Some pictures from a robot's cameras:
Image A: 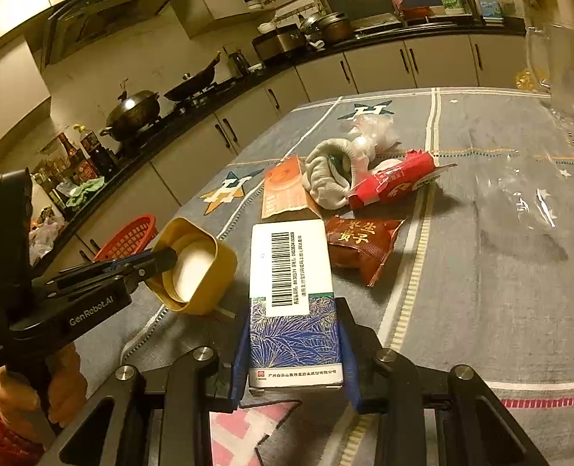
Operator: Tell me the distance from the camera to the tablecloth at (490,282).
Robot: Roughly 133 millimeters.
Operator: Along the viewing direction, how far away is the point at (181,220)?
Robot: Roughly 202 millimeters.
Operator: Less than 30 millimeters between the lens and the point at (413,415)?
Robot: No.
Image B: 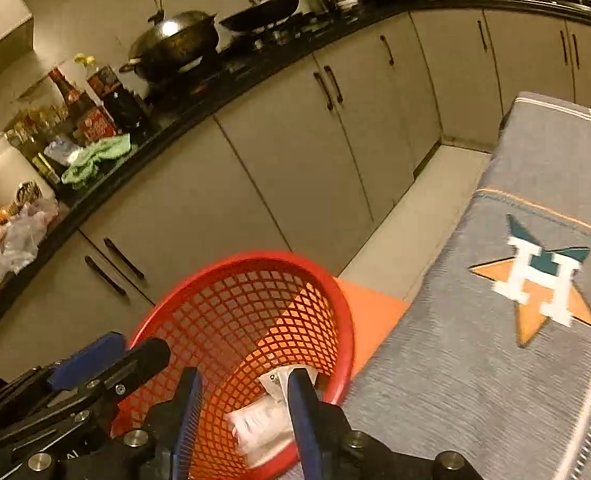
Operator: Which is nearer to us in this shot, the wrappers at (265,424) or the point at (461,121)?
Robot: The wrappers at (265,424).
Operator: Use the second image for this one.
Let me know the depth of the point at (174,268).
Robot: Roughly 723 millimeters.
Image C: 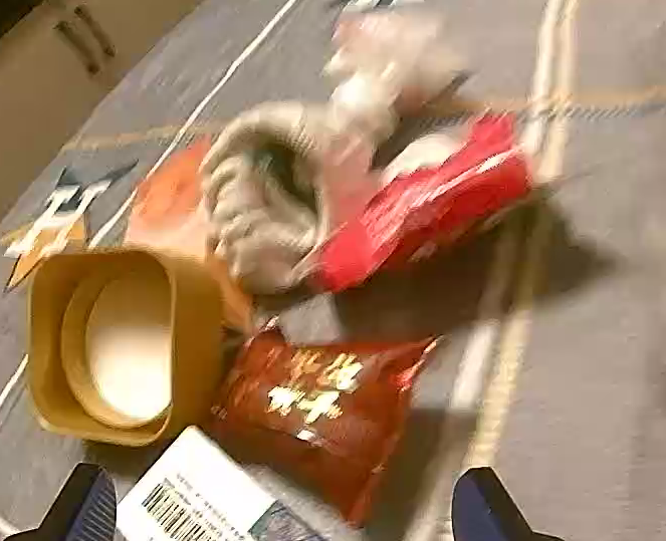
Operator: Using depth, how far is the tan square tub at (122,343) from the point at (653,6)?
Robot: Roughly 306 millimeters.
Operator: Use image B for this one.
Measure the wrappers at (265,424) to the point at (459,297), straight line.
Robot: Roughly 222 millimeters.
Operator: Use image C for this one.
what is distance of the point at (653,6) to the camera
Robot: Roughly 275 millimeters.
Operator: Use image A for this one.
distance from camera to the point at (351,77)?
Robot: Roughly 1350 millimeters.
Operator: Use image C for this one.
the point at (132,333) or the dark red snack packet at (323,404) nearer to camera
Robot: The dark red snack packet at (323,404).
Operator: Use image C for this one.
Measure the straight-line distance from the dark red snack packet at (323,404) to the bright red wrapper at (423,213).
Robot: Roughly 60 millimeters.
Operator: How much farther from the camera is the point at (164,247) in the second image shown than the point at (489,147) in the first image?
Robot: 470 millimeters.
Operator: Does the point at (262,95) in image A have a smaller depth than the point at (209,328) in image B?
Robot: No.
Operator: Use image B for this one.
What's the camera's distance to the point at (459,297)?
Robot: Roughly 189 millimeters.
